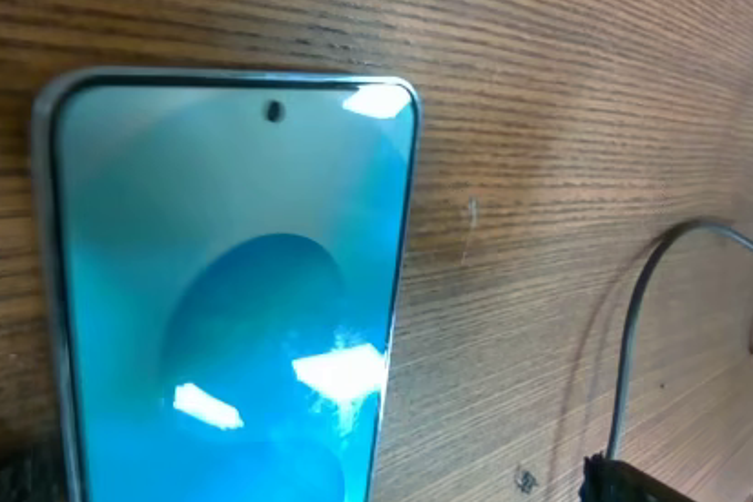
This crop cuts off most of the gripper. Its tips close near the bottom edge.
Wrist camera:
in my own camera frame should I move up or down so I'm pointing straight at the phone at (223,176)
Up
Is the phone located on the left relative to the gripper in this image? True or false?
True
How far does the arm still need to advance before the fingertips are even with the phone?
2 cm
